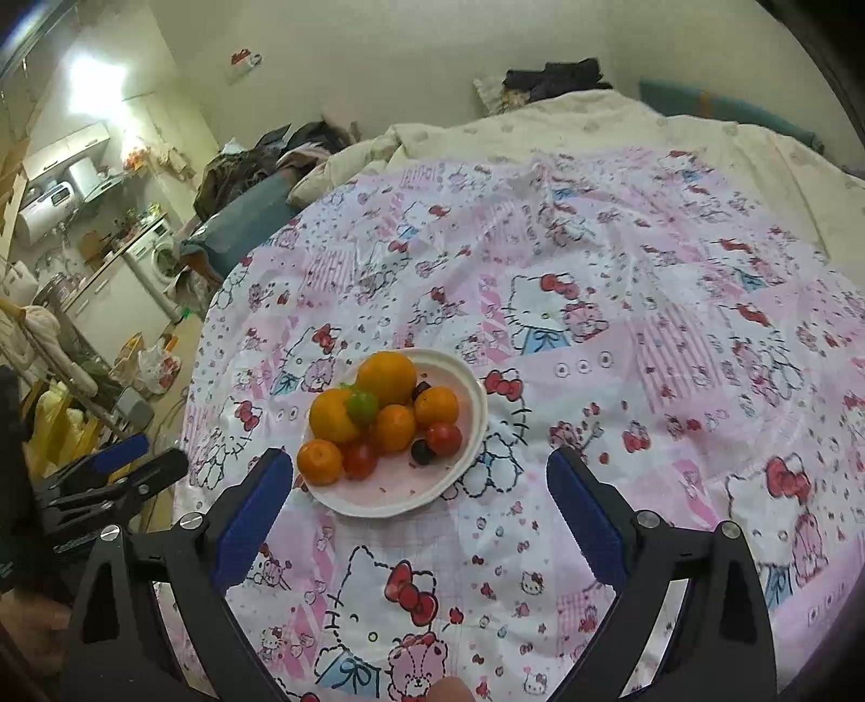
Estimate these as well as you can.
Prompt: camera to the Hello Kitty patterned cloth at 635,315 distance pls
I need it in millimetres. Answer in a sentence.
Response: The Hello Kitty patterned cloth at 635,315 is at a depth of 289 mm.

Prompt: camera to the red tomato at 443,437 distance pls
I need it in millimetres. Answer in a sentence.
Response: The red tomato at 443,437 is at a depth of 282 mm.

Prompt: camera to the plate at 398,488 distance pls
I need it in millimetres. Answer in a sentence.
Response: The plate at 398,488 is at a depth of 287 mm.

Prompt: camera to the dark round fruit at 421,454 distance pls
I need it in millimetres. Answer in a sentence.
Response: The dark round fruit at 421,454 is at a depth of 297 mm.

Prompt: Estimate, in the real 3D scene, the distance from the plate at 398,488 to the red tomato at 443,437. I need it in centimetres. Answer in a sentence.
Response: The distance from the plate at 398,488 to the red tomato at 443,437 is 6.4 cm.

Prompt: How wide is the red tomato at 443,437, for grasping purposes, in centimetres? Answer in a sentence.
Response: Side to side, the width of the red tomato at 443,437 is about 3.3 cm.

